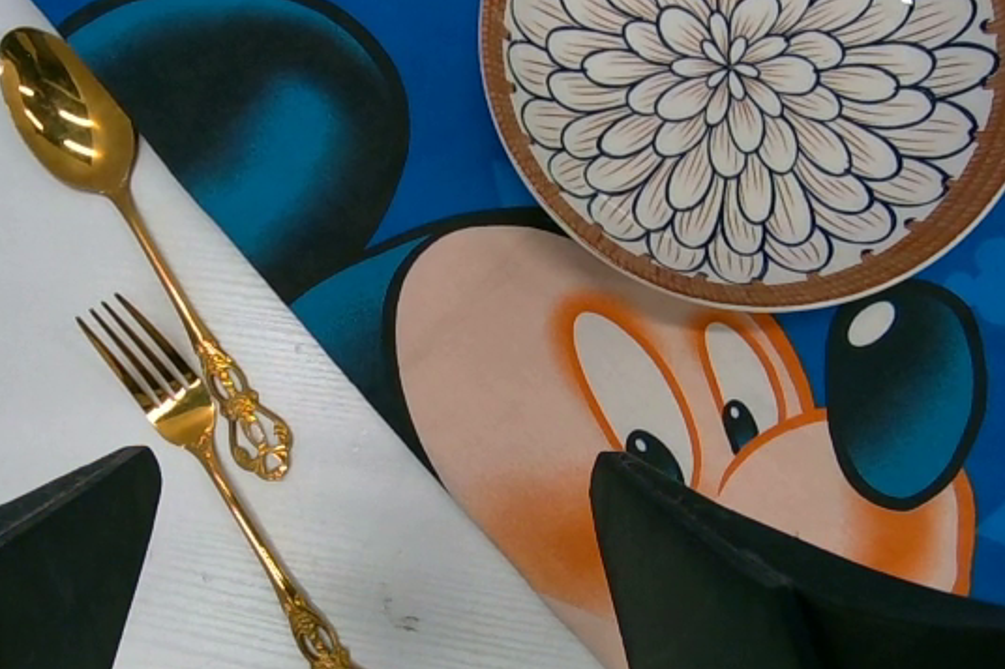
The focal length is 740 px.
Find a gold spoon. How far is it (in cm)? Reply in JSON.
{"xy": [81, 135], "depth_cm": 28.8}
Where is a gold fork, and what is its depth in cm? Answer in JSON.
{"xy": [173, 396], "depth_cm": 29.6}
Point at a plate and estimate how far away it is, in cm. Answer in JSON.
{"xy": [756, 107], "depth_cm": 28.9}
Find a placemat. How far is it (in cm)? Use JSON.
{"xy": [289, 59], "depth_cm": 30.2}
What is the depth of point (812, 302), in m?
0.26
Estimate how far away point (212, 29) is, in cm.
30.4
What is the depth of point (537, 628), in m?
0.29
